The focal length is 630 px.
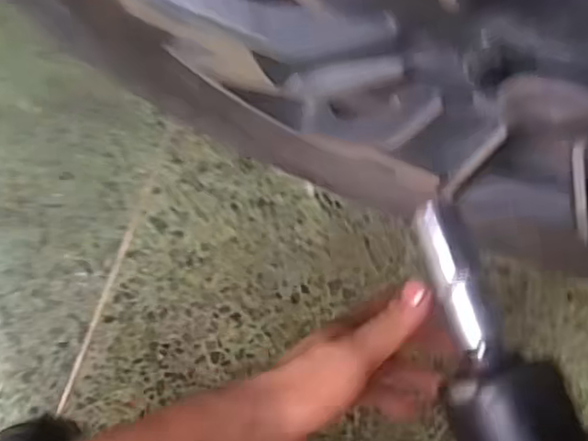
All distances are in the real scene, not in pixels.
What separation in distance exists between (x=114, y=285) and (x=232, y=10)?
19.15 inches

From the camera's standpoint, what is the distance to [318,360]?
36.4 centimetres

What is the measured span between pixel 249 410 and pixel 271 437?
0.021m

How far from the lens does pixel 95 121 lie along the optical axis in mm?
789

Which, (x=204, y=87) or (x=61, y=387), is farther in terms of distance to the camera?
(x=61, y=387)

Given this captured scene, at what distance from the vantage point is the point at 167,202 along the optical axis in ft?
2.557

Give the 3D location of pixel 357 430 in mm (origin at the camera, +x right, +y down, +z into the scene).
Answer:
(76, 264, 802)

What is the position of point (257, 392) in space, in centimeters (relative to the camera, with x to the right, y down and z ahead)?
(-2.2, 10.1, 36.5)

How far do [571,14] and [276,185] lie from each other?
21.13 inches

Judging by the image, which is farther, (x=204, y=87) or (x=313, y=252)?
(x=313, y=252)

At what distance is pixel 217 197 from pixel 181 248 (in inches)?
3.13

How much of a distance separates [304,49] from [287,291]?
18.38 inches

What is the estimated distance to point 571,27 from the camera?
0.297 meters

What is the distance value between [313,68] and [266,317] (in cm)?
44.8

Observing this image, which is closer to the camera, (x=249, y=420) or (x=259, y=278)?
(x=249, y=420)

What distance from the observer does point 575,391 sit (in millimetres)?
863

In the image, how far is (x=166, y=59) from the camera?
0.461 m

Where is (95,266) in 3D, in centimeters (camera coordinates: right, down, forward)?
(-24.9, 5.7, 75.9)

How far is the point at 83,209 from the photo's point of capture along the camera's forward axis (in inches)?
29.79

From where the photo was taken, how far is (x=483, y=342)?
0.352 meters

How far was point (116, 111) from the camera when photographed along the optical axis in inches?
31.29

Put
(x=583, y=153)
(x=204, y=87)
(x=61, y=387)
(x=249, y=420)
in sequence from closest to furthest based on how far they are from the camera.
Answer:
(x=249, y=420), (x=583, y=153), (x=204, y=87), (x=61, y=387)

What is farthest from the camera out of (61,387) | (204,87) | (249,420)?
(61,387)
